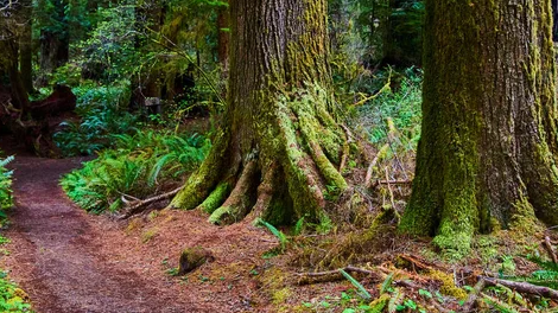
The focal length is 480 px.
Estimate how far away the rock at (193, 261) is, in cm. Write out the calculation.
Edges: (177, 273), (213, 255)
Physical size ≈ 38.2 cm
Apparent size = √((213 - 177)² + (273 - 255)²) = 40 px
Distance = focal length × physical size / apparent size = 480 × 38.2 / 40 = 458.4 cm
